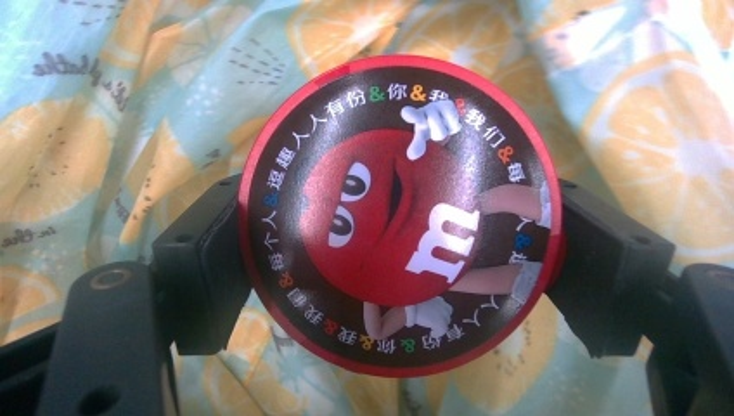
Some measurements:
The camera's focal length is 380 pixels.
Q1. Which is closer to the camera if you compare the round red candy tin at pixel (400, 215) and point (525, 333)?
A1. The round red candy tin at pixel (400, 215).

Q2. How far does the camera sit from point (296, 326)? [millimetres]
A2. 87 mm.

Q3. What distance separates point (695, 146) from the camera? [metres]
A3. 0.093 m.

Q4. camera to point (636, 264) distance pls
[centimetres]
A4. 6.9 cm.

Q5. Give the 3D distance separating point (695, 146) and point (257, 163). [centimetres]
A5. 10.6 cm.

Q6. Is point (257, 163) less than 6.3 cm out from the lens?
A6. Nope.

